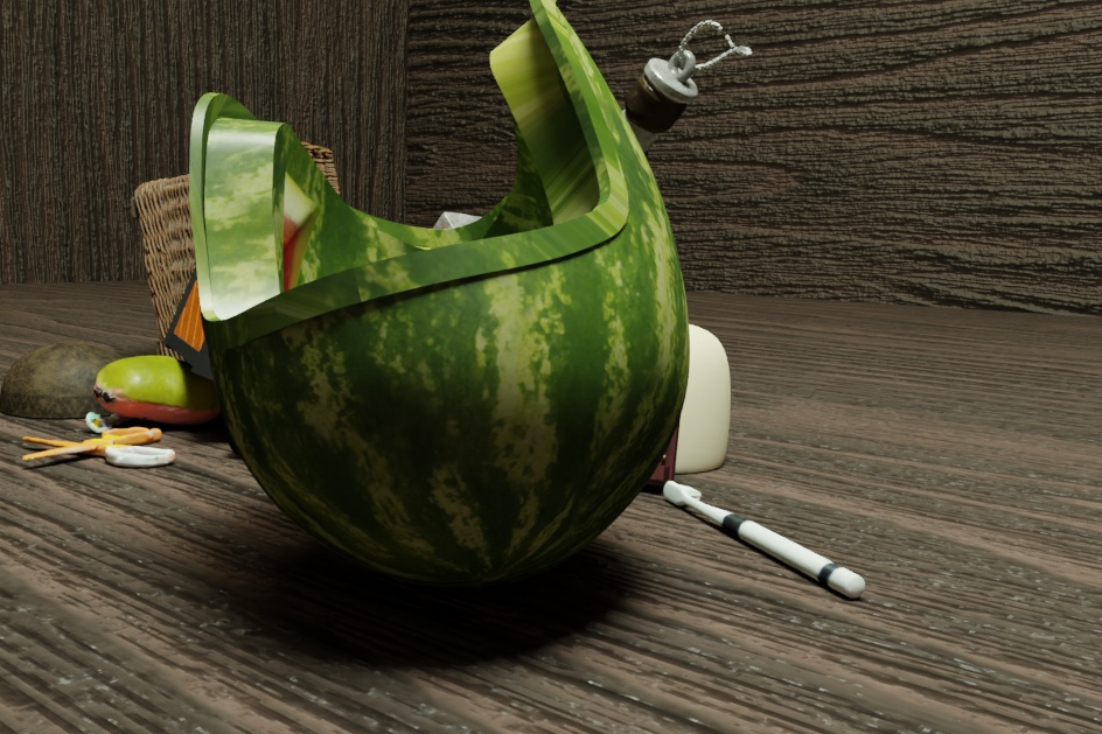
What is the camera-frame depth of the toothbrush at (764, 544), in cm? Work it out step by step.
Opposite edges: (661, 487), (863, 592)
Physical size across the view ≈ 12.2 cm
Size in pixels = √((863 - 661)² + (592 - 487)²) = 228 px
Focal length ≈ 1070 px
Distance = focal length · physical size / size in pixels = 1070 · 12.2 / 228 = 57.3 cm
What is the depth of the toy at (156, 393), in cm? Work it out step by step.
Opposite edges: (93, 385), (221, 406)
Physical size across the view ≈ 10.4 cm
Size in pixels = √((221 - 93)² + (406 - 385)²) = 130 px
Distance = focal length · physical size / size in pixels = 1070 · 10.4 / 130 = 85.6 cm
